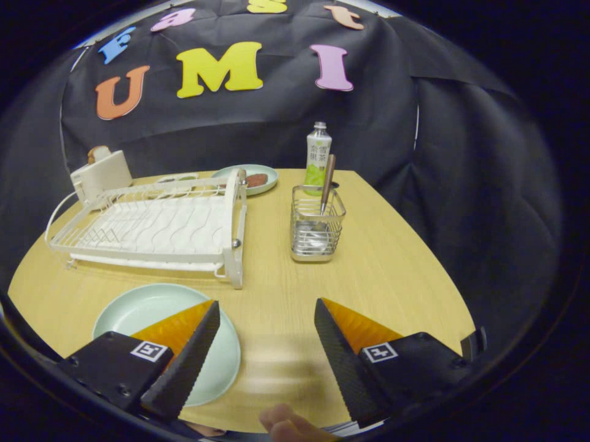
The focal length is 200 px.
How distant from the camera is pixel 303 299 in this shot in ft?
0.79

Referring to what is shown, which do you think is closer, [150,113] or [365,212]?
[365,212]

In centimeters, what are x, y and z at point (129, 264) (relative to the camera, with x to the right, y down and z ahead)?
(-26.3, 8.0, 22.8)

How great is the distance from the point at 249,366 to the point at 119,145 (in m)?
1.01

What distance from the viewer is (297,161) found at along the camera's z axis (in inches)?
30.83

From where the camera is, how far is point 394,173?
2.802 ft

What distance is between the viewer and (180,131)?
0.62 meters

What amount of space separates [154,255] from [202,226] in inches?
6.51

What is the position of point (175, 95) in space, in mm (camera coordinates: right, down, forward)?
(-444, -584, 511)

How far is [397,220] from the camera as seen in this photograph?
0.44 m

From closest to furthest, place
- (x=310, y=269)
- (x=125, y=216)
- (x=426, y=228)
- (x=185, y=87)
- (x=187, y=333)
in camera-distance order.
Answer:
(x=187, y=333) → (x=310, y=269) → (x=125, y=216) → (x=185, y=87) → (x=426, y=228)

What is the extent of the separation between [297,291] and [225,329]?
0.11 metres

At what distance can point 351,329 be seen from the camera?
0.315 feet

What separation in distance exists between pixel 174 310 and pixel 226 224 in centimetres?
15.0

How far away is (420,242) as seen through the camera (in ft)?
1.21

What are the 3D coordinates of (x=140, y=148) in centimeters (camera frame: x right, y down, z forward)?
(-64.7, -37.3, 59.8)

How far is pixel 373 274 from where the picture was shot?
28.8 cm

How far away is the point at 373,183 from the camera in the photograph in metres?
0.88

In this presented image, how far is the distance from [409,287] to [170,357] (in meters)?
0.32

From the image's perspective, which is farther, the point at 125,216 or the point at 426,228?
the point at 426,228

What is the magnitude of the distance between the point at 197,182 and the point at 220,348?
1.180ft

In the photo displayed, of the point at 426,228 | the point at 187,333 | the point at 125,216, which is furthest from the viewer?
the point at 426,228

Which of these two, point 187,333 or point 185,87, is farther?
point 185,87
